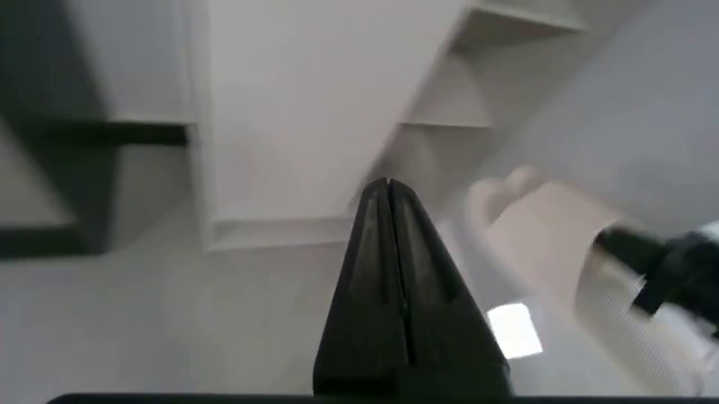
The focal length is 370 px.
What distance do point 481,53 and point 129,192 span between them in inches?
34.53

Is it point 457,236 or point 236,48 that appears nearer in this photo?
point 236,48

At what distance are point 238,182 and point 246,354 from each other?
439mm

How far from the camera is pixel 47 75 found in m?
0.555

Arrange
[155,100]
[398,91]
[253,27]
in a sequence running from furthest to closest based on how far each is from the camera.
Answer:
[155,100] > [398,91] > [253,27]

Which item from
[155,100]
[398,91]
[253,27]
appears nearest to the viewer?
[253,27]

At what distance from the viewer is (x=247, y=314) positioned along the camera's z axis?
84.3 cm

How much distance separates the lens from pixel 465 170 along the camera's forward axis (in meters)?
0.852

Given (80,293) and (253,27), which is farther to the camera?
(80,293)

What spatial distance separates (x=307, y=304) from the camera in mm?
873

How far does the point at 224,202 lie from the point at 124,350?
42.5 centimetres

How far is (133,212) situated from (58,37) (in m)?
0.425

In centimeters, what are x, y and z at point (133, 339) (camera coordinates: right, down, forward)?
(-46.3, 27.2, 75.1)

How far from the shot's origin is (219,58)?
387 mm

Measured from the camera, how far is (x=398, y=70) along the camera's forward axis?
1.543 feet

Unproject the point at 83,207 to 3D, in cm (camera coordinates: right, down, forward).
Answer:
(-52.5, 0.0, 69.9)

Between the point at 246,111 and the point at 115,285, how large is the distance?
598 millimetres

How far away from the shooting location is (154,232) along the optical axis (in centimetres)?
88.5

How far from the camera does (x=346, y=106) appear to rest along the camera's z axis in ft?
1.619

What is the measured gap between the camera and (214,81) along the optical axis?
406 millimetres

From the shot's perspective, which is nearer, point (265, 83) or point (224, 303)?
point (265, 83)

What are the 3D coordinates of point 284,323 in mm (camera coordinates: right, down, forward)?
(-168, 267, 840)

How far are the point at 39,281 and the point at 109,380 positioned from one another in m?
0.252
